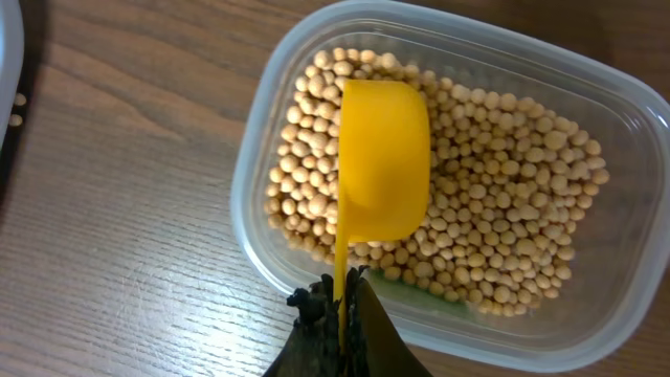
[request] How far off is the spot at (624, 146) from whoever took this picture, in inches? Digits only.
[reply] 5.3
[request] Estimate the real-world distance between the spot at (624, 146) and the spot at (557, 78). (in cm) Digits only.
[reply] 4.0
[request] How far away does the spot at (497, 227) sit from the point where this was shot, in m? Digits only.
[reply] 0.149
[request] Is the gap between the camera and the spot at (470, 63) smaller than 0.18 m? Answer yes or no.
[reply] yes
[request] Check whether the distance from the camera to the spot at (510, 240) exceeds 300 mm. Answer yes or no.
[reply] no
